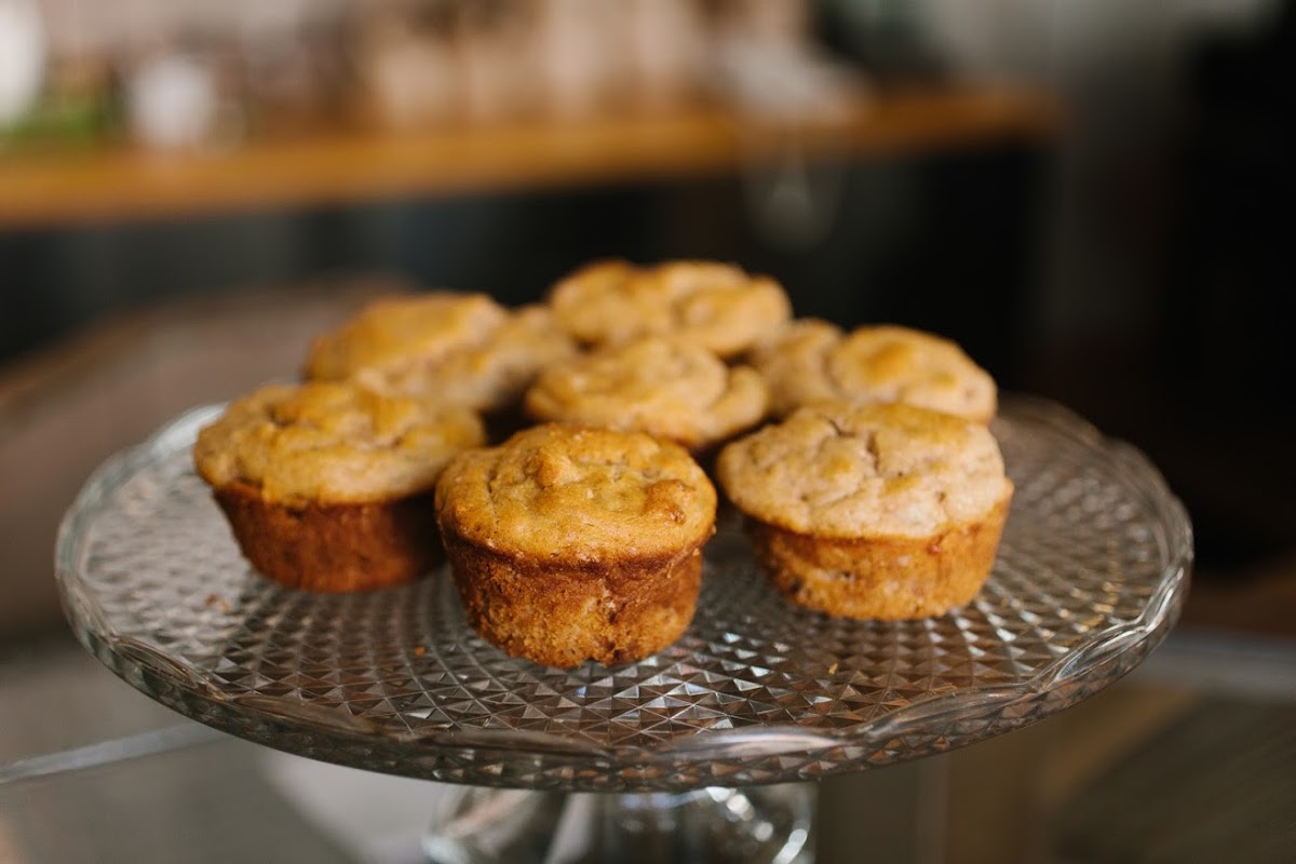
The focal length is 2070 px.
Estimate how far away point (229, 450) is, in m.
0.532
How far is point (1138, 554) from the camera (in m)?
0.525
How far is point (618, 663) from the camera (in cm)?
49.5
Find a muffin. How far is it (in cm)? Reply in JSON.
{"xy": [873, 508], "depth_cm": 50.7}
